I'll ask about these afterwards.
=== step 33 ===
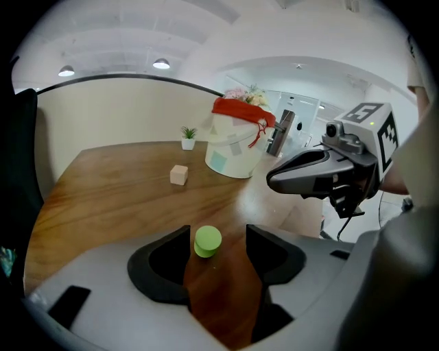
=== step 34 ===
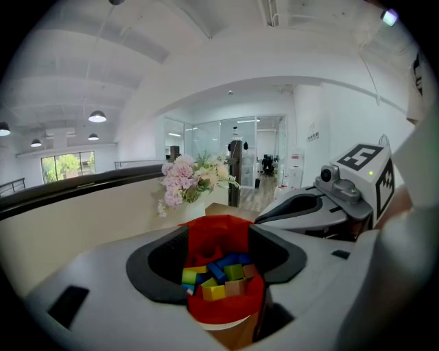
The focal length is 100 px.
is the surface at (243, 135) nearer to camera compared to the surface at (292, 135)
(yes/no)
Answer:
No
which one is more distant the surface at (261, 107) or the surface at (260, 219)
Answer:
The surface at (261, 107)
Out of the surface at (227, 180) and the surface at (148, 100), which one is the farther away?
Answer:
The surface at (148, 100)
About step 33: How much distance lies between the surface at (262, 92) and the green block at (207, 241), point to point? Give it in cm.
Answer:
56.7 cm
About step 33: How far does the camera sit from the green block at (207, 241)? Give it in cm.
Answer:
10.1 cm
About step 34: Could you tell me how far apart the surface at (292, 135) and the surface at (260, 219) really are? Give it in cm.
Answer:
337.8 cm
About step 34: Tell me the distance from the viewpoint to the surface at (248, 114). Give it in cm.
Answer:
297.6 cm
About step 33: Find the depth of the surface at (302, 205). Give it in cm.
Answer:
25.0 cm
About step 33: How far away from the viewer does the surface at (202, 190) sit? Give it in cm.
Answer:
21.4 cm
